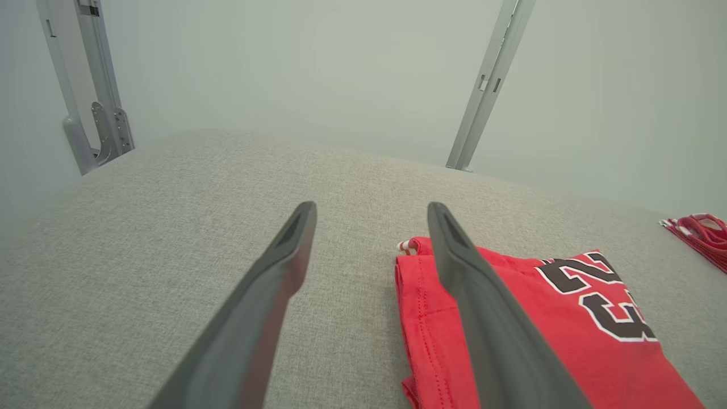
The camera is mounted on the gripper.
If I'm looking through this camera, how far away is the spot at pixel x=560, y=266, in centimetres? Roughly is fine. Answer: 25
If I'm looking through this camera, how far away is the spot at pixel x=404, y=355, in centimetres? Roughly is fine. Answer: 19
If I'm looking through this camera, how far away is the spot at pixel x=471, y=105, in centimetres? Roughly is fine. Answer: 74
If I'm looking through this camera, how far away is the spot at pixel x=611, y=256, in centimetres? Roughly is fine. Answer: 33
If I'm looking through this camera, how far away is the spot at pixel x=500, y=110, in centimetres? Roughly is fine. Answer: 74
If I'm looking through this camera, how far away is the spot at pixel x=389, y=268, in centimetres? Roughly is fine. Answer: 25
